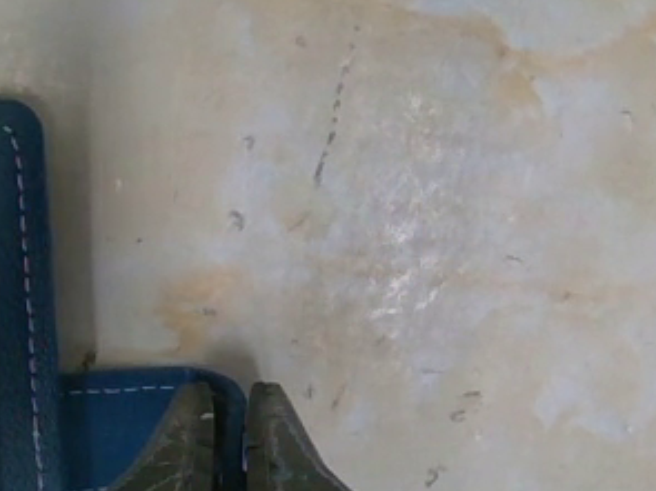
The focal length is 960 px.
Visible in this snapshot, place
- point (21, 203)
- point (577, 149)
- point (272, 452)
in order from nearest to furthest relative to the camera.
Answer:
point (272, 452)
point (21, 203)
point (577, 149)

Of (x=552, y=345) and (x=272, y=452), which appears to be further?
(x=552, y=345)

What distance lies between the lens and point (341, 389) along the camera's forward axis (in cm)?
15.6

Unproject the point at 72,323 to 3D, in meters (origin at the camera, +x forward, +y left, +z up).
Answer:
(0.145, 0.039, -0.012)

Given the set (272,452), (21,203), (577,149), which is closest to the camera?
(272,452)

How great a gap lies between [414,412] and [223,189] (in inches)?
1.93

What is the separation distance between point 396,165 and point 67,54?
0.171ft

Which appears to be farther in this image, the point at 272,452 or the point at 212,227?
the point at 212,227

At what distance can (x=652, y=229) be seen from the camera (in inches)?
6.36

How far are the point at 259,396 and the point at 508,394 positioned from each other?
4.8cm

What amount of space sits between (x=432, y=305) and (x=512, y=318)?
0.014 meters

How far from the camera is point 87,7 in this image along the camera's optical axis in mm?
136

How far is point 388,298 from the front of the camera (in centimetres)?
15.5

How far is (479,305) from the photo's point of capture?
6.22 inches

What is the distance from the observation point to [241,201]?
0.146 metres

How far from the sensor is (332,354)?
0.155 m

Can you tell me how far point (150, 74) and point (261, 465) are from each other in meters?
0.062

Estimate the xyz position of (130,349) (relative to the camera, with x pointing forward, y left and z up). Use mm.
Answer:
(148, 31, -16)

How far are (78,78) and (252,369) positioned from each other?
52 mm

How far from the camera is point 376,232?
0.152 m

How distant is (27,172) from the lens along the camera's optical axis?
13.4 centimetres

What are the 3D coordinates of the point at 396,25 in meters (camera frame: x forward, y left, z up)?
(0.146, -0.010, 0.033)
